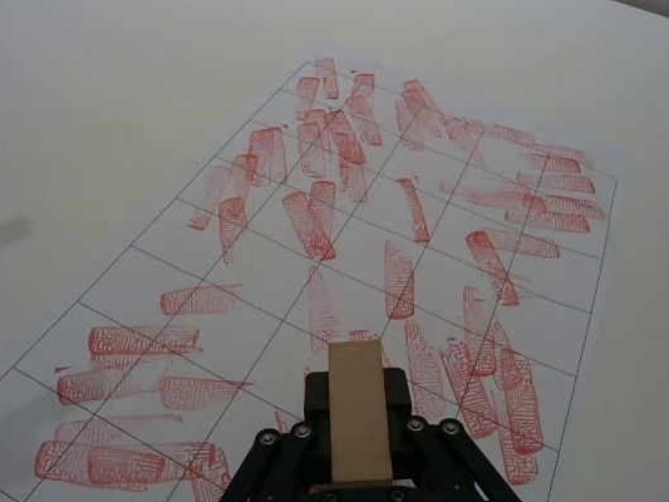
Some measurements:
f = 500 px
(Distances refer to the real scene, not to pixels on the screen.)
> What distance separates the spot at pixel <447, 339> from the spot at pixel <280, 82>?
180 millimetres
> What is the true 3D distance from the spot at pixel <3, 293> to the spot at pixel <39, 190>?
57 millimetres
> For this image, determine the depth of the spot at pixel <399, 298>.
217 millimetres
